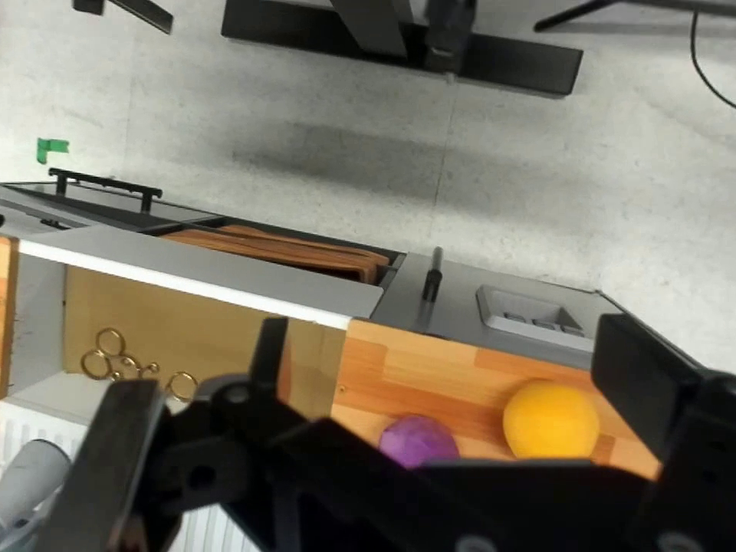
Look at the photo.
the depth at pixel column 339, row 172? Pixel column 339, row 172 sits about 106.0 cm away.
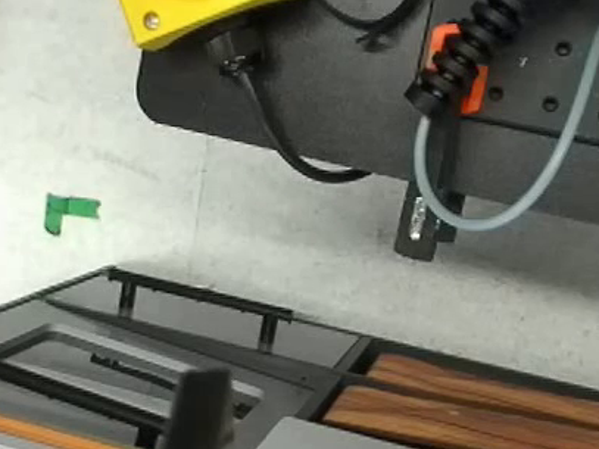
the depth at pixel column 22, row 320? Pixel column 22, row 320 sits about 111.8 cm away.
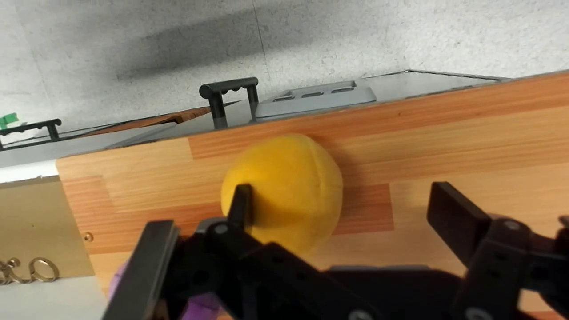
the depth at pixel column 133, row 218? Pixel column 133, row 218 sits about 23.5 cm away.
